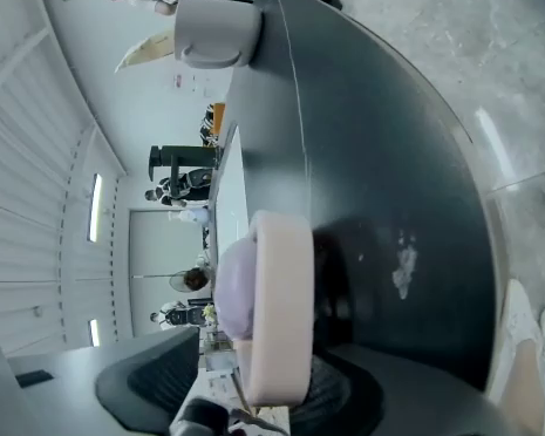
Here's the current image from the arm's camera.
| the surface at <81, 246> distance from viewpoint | 1.94 meters |
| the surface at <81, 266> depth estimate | 1.87 meters |
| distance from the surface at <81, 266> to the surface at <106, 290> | 1.07 meters |
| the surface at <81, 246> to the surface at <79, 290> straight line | 0.77 meters |
